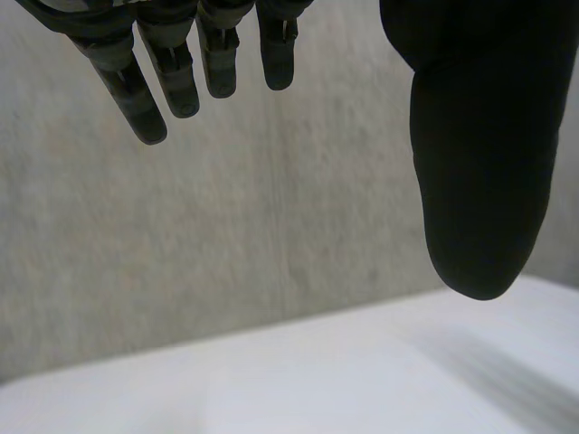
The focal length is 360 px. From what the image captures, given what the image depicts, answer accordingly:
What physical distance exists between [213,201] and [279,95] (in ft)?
0.827

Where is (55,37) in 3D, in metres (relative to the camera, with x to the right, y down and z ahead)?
(-0.400, -0.312, 0.600)

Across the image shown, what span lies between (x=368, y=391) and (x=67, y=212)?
23.49 inches

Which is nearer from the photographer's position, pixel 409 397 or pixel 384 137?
pixel 409 397

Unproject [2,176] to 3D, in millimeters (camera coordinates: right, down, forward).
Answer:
(-496, -75, 606)

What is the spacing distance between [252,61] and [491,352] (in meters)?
0.684

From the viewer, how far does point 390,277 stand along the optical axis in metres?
0.848

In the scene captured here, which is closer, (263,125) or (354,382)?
(354,382)

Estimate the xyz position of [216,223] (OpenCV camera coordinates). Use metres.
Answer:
(-0.148, 0.008, 0.717)

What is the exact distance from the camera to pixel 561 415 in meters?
0.441

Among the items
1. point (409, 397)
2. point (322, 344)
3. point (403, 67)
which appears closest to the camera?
point (409, 397)

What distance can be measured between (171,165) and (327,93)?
355 mm

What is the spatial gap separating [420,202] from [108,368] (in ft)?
2.455

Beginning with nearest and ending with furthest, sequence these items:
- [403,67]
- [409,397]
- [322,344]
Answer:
[409,397] < [322,344] < [403,67]

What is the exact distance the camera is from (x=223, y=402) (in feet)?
1.742

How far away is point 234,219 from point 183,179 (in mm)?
128

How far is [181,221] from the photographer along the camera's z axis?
2.287ft

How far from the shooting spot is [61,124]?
24.40 inches

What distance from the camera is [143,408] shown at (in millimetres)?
539

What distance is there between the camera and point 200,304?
2.386 feet

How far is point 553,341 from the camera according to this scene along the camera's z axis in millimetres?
611

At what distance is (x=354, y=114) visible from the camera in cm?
77.0

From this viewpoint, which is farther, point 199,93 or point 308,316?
point 308,316
